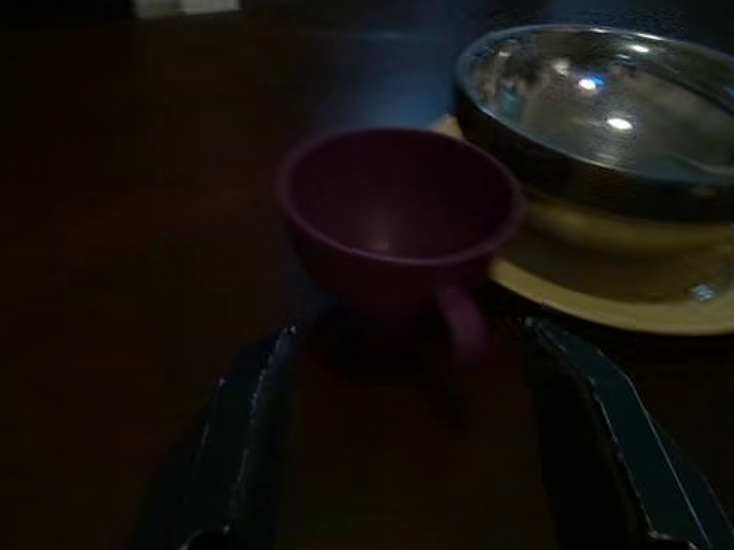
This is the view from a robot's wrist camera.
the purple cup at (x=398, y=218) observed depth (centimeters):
28.2
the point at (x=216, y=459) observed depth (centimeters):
7.2
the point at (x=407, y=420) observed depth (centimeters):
23.4
